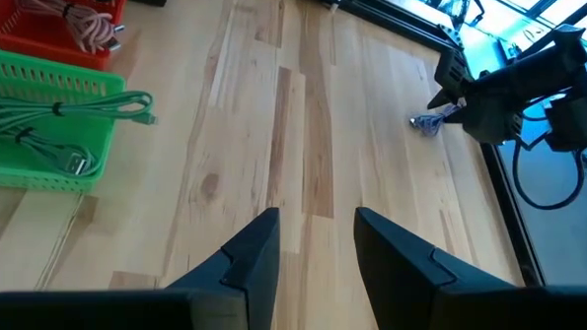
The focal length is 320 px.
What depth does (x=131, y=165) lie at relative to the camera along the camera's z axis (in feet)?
1.077

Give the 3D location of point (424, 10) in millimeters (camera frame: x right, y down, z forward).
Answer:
(317, -374, 769)

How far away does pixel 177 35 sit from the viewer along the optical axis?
1.434 ft

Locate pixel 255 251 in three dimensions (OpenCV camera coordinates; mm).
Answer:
(-9, 20, 73)

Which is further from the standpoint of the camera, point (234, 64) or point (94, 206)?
point (234, 64)

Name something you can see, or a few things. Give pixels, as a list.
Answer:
- cable (428, 122)

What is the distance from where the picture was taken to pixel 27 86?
0.973 ft

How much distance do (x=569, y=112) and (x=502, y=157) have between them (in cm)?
19.8

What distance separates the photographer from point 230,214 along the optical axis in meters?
0.346

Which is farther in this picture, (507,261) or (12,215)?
(507,261)

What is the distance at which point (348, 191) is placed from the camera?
42.5 centimetres

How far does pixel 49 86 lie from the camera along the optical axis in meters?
0.300

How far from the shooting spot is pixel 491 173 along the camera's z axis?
22.41 inches

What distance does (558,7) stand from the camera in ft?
10.967

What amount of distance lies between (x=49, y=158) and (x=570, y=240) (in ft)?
9.449

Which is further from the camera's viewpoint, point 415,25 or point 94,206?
point 415,25

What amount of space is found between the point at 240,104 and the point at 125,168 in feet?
0.539

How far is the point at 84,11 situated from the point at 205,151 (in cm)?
17.9
